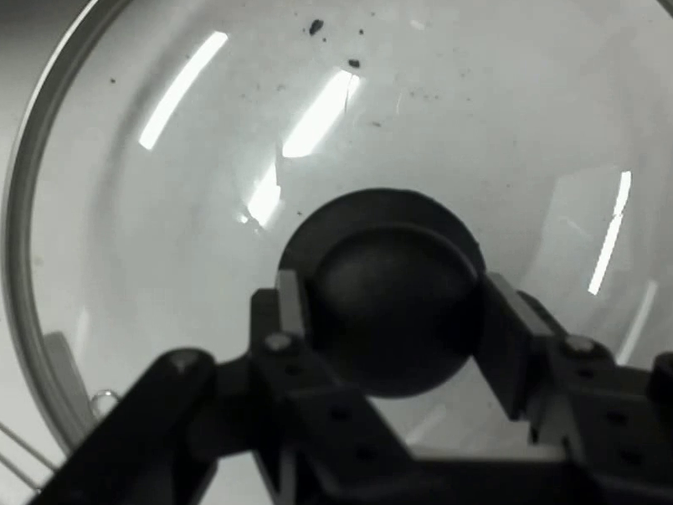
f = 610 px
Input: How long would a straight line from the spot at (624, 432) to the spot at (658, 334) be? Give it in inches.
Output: 8.0
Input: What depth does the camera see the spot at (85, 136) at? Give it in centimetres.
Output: 25.8
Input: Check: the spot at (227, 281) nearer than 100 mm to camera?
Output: No.
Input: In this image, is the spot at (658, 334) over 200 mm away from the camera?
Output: Yes.
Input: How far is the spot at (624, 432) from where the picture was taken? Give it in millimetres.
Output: 99
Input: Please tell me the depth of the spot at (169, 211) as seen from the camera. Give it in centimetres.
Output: 26.7
